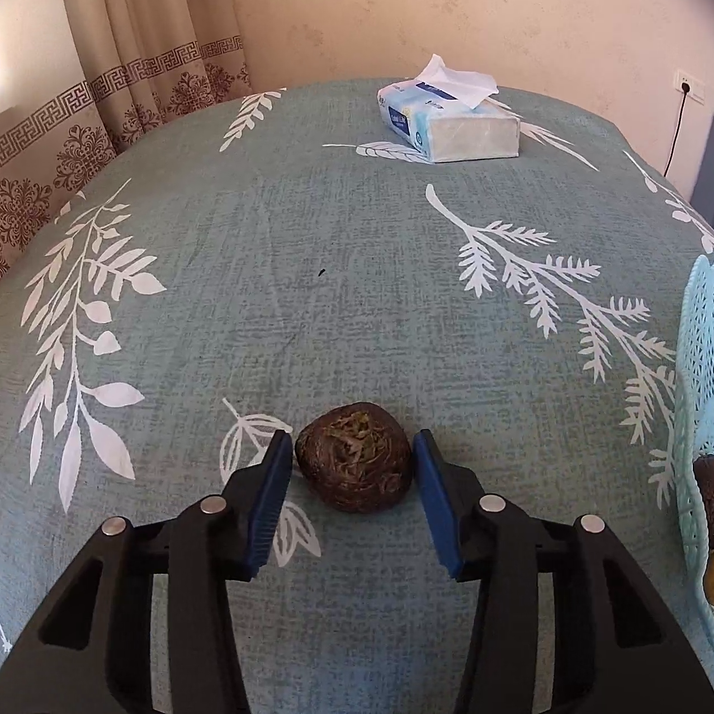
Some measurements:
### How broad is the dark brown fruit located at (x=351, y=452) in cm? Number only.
3.7

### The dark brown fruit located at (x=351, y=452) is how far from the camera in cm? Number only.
10.6

